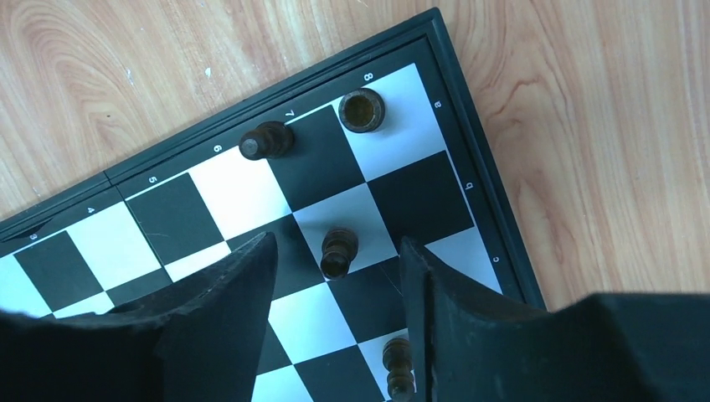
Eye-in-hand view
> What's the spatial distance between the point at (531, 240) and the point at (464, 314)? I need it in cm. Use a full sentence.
The point at (531, 240) and the point at (464, 314) sit about 12.4 centimeters from each other.
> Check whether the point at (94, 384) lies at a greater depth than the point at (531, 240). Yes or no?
no
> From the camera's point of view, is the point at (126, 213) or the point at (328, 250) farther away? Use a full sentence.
Comparing how far the point at (328, 250) and the point at (126, 213) are from the camera, the farther is the point at (126, 213).
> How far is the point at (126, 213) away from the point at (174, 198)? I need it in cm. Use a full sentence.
The real-world distance between the point at (126, 213) and the point at (174, 198) is approximately 2.6 centimeters.
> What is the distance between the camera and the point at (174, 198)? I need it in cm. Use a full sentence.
The range from the camera to the point at (174, 198) is 16.3 centimeters.
